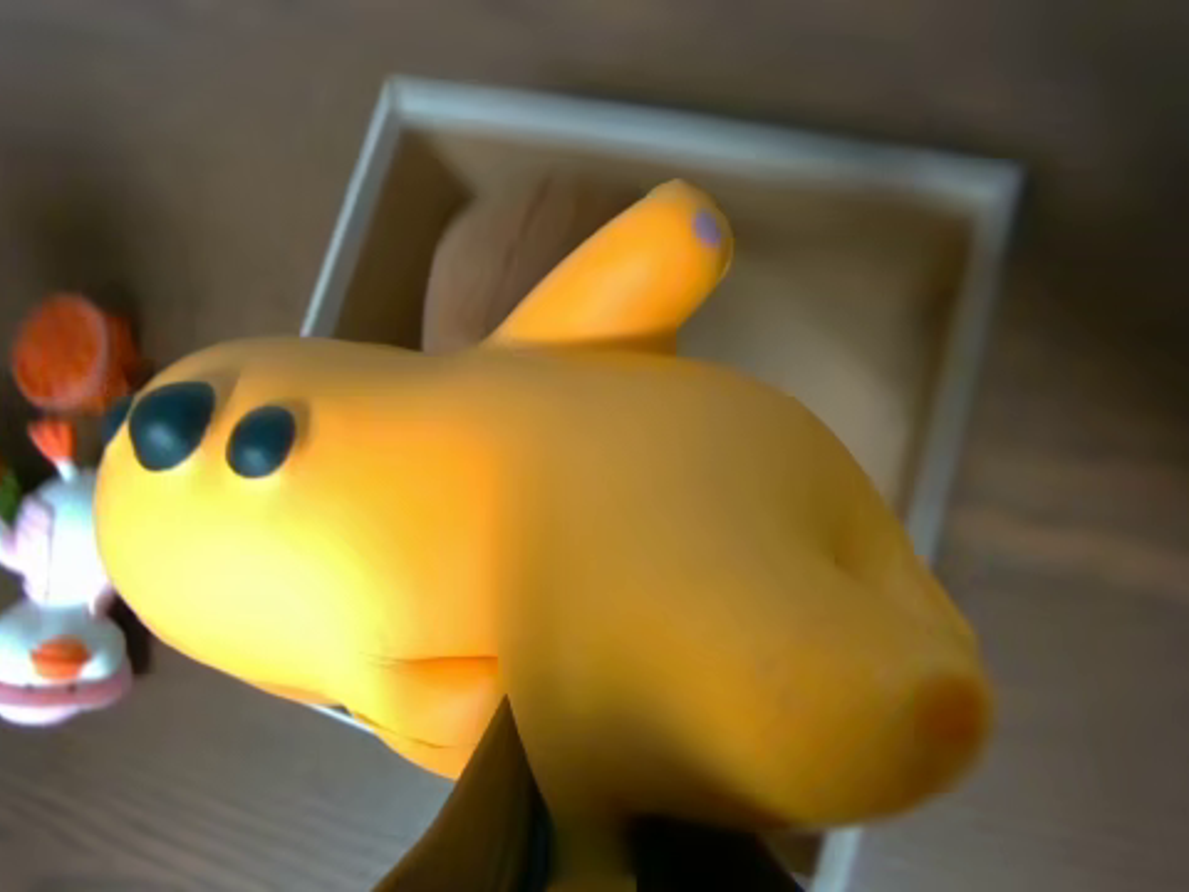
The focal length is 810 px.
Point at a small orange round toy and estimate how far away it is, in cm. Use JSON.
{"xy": [78, 358], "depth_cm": 36.5}
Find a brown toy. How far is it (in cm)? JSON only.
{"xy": [528, 224], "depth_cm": 25.5}
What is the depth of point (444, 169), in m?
0.273
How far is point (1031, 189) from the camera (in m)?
0.297
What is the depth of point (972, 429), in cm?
28.9
